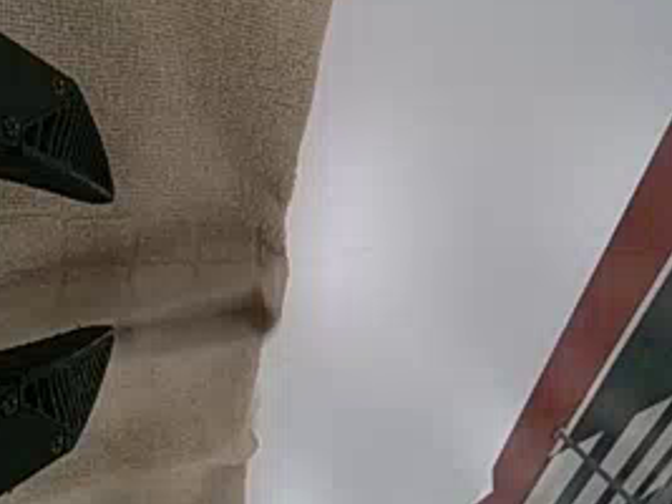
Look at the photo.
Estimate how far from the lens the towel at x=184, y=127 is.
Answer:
About 24.0 cm.
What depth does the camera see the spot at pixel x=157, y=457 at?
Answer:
32.1 cm or so.
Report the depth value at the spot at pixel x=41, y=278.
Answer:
23.8 cm.
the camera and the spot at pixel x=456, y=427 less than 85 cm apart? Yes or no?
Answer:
yes
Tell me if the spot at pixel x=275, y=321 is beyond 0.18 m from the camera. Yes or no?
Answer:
yes
